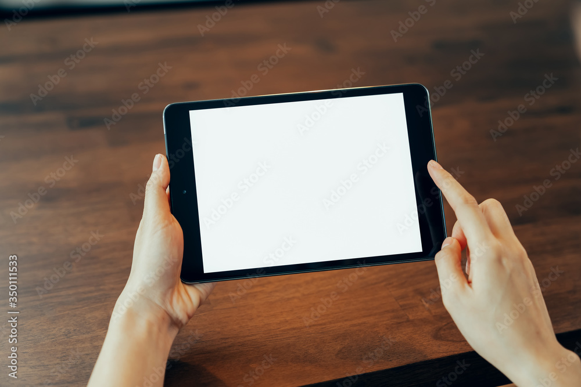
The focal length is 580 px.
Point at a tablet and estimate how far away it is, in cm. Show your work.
Location: (302, 181)
Edges: (170, 191), (428, 174)
Apparent size = √((428 - 170)² + (191 - 174)²) = 259 px
Actual size ≈ 19.5 cm
Distance from the camera = focal length · actual size / apparent size = 580 · 19.5 / 259 = 43.7 cm
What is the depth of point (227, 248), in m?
0.44
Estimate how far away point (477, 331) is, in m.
0.40
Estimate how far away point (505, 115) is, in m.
0.59
